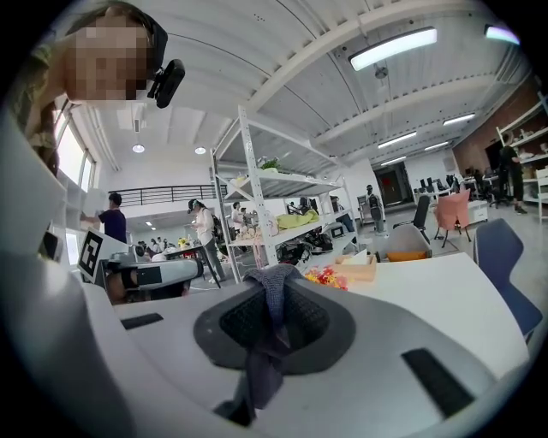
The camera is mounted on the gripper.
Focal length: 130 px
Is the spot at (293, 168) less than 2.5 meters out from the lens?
yes
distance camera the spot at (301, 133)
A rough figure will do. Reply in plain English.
I'd say 2.5 meters.
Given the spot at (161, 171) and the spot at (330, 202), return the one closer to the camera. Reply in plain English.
That's the spot at (330, 202).
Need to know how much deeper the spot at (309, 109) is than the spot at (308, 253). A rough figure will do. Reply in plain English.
Roughly 0.8 meters.
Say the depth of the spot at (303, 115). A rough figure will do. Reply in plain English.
Depth: 2.1 meters.
